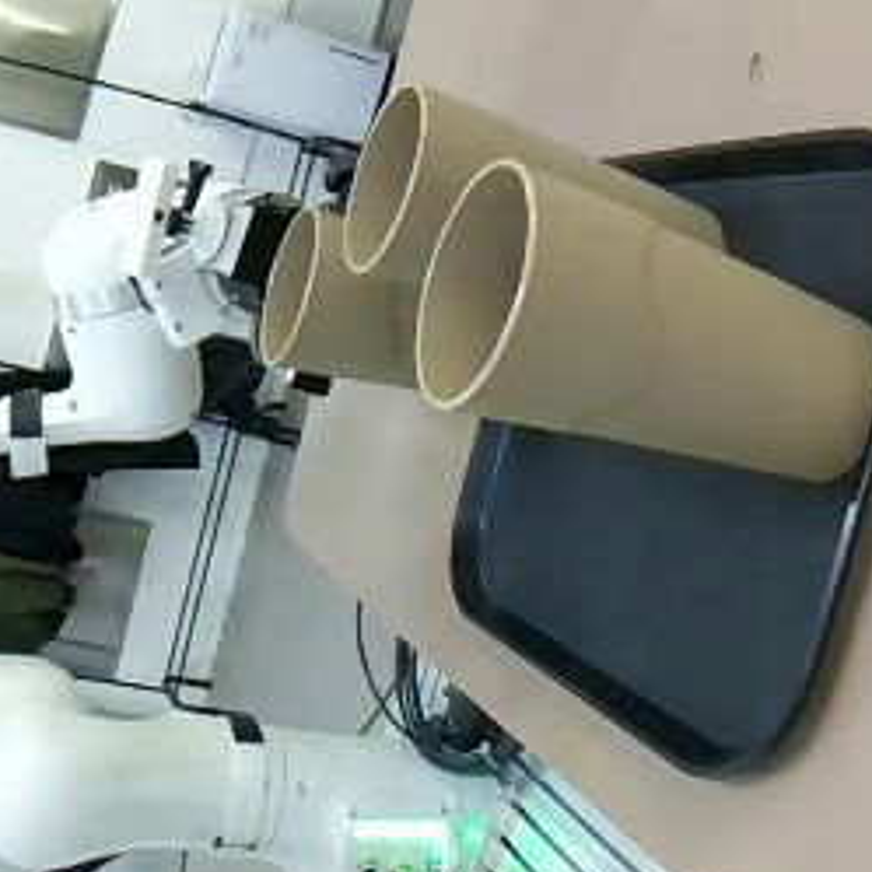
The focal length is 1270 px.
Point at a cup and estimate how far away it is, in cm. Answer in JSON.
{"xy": [576, 316], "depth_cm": 38.2}
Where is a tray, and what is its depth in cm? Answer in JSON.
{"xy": [670, 583], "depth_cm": 55.2}
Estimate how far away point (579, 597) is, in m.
0.627
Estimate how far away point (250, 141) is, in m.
4.161
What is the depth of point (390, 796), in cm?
98.2
